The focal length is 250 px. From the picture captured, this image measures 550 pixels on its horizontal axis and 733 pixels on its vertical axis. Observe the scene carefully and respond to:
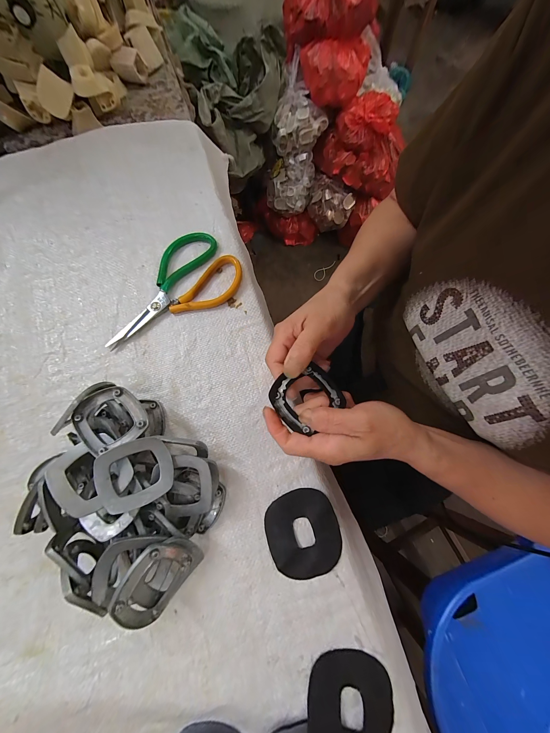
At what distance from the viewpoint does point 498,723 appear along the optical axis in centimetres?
42.0

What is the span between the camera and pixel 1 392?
30.3 centimetres

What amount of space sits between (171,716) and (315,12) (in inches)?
58.95

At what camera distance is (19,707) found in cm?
22.0

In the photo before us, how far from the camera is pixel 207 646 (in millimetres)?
242

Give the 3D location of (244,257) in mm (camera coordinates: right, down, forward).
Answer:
(-44, -154, 351)

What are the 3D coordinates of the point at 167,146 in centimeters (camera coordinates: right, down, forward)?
(-16.7, -34.1, 38.3)

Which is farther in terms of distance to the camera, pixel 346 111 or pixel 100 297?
pixel 346 111

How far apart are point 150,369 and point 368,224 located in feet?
1.08

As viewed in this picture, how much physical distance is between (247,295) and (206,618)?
1.175 ft

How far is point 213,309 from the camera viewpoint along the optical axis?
1.064 feet

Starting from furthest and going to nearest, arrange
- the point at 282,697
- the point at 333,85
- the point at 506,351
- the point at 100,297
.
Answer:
the point at 333,85
the point at 100,297
the point at 282,697
the point at 506,351

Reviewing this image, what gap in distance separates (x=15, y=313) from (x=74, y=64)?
1.179 feet

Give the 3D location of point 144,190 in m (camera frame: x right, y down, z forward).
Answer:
(-0.191, -0.257, 0.360)

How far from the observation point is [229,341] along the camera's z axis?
31.6 centimetres

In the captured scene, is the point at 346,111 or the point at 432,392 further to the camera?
the point at 346,111

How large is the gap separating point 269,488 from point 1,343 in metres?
0.38

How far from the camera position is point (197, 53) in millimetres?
716

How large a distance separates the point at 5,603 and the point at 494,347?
1.688ft

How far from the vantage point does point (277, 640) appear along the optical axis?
0.24 meters

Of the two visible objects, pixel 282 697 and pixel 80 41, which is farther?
pixel 80 41

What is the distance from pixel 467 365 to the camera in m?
0.21

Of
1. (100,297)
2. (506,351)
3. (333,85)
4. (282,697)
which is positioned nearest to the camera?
(506,351)
